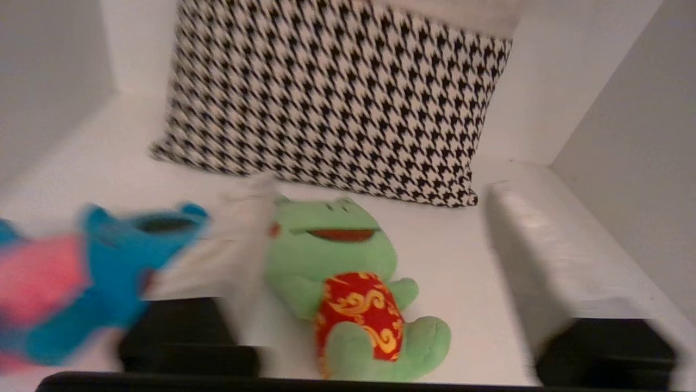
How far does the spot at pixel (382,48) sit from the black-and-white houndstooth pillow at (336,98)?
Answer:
0.085 meters
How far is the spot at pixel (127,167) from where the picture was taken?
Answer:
0.442 meters
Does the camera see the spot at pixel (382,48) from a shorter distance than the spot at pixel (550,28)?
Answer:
yes
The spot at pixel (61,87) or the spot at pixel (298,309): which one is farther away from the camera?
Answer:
the spot at pixel (61,87)
